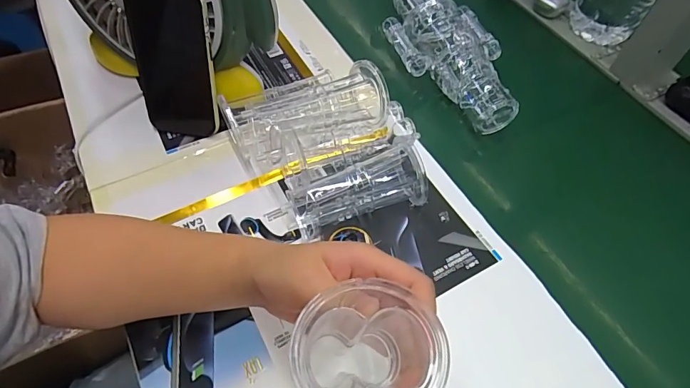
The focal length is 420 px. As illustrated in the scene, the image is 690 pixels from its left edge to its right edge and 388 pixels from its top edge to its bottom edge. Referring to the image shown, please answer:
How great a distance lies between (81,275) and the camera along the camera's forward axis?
1.003 ft

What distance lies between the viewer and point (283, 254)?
0.863ft

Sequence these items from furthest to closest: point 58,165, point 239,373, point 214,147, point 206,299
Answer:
1. point 58,165
2. point 214,147
3. point 239,373
4. point 206,299

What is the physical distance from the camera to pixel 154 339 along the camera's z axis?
346 millimetres

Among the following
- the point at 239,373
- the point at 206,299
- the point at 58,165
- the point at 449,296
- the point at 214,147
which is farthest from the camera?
the point at 58,165

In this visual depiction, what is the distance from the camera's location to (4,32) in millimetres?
1063

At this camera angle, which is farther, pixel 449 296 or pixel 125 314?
pixel 449 296

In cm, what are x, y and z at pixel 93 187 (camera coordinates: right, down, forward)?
(-25.4, -0.7, 42.5)

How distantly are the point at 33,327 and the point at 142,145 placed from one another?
8.31 inches

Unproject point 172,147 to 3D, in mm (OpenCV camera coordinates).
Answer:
(-188, -50, 456)

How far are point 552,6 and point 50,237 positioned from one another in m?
0.673

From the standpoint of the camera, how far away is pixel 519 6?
2.161ft

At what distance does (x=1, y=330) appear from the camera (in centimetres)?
29.2

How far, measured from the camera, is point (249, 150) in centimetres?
43.0

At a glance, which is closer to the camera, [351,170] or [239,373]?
[239,373]

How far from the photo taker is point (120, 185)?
0.432 m

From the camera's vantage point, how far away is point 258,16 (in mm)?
440

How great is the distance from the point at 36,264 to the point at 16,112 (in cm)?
48.9

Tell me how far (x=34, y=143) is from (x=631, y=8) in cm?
90.4

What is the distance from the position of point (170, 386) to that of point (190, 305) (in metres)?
0.076

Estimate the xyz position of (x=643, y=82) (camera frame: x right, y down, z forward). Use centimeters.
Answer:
(38.3, -14.3, 53.9)

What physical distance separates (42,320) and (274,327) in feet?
0.578

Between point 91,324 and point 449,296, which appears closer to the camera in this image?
point 91,324
